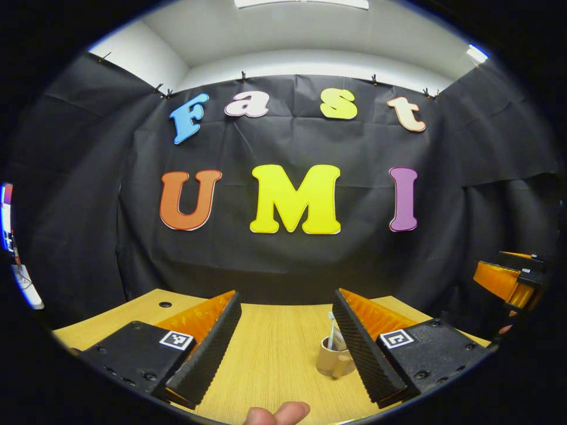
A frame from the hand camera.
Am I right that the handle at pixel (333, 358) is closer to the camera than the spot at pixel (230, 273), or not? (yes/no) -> yes
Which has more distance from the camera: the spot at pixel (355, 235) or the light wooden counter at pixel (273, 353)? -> My answer is the spot at pixel (355, 235).
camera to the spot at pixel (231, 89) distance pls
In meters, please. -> Estimated at 0.505 meters.
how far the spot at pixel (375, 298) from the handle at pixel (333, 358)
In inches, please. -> ~13.4 inches
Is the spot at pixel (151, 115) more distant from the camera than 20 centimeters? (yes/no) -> yes
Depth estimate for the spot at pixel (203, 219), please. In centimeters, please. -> Its depth is about 45.3 centimeters.
